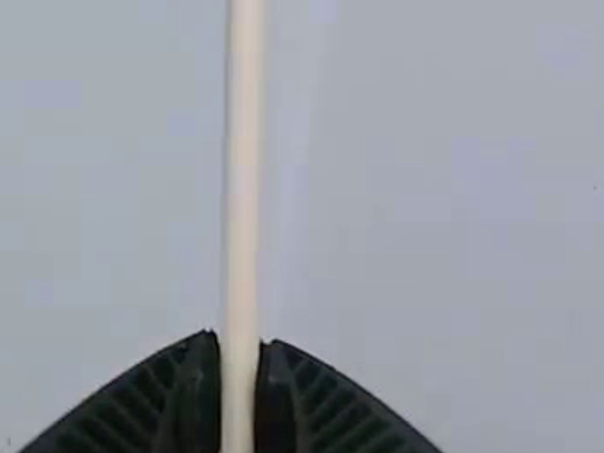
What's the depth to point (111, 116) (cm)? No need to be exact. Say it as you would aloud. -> Forty-nine centimetres
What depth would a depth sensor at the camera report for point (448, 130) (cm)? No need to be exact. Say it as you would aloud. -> Fifty-one centimetres
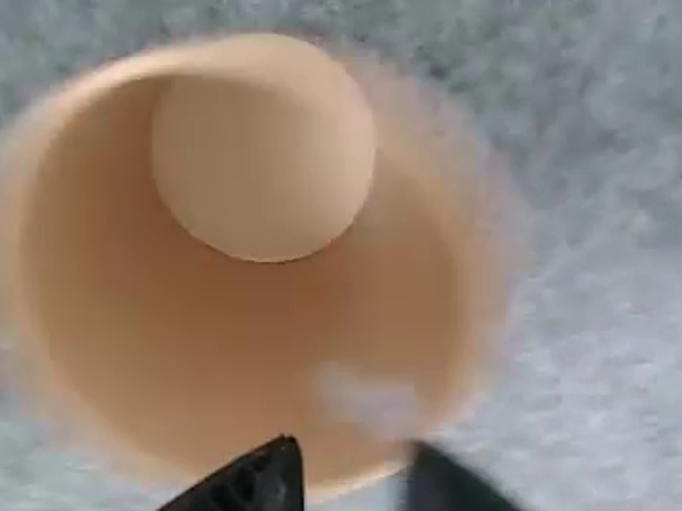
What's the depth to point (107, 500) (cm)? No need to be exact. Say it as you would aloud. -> Twenty-four centimetres
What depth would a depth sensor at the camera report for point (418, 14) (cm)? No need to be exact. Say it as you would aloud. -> Twenty centimetres
